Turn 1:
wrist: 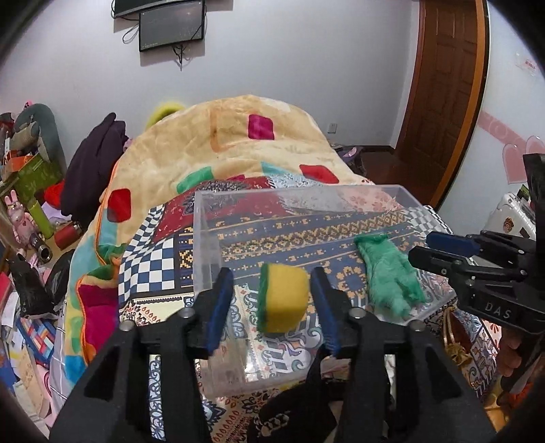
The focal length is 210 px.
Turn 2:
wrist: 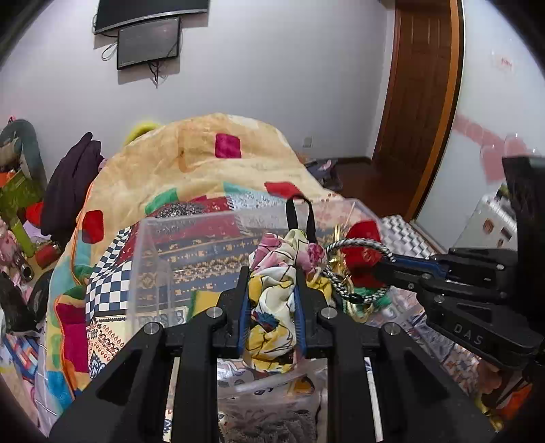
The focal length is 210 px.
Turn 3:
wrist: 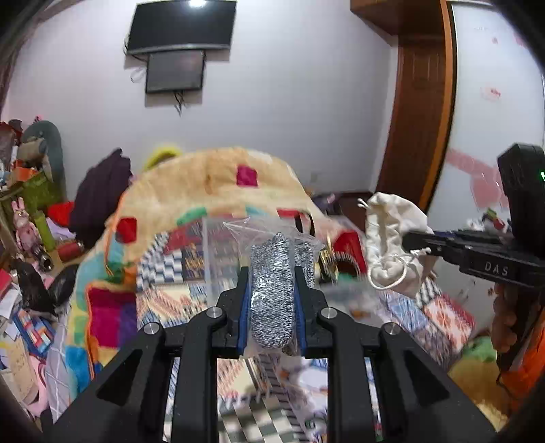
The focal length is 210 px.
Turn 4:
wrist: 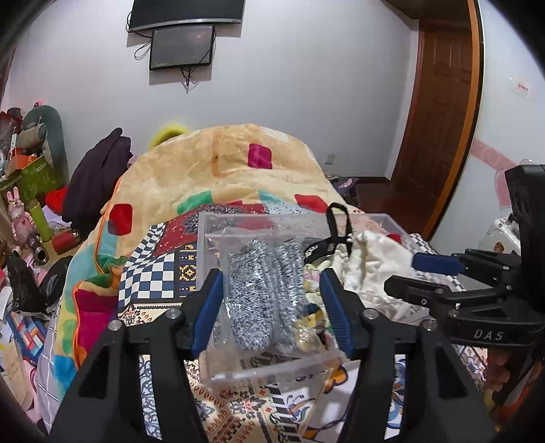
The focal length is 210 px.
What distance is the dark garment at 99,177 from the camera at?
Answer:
Approximately 19.4 inches.
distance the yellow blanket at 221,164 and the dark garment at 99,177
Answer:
Approximately 16.7 inches.
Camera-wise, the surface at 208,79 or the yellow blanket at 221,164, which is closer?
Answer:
Closer: the yellow blanket at 221,164
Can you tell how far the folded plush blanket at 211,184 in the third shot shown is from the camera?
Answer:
The folded plush blanket at 211,184 in the third shot shown sits about 27.5 inches away.
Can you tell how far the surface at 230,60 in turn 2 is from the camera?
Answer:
About 41.8 inches from the camera.
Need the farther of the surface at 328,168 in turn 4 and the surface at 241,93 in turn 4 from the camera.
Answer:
It's the surface at 328,168 in turn 4.
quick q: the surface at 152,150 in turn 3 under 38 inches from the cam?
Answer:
no
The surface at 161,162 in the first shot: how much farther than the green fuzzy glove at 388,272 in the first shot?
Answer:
By about 12.6 inches.
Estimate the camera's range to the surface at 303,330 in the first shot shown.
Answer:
The surface at 303,330 in the first shot shown sits about 6.6 inches away.
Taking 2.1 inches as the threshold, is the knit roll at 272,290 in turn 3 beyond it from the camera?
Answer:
yes
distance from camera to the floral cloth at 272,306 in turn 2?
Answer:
It's roughly 3.8 inches from the lens.
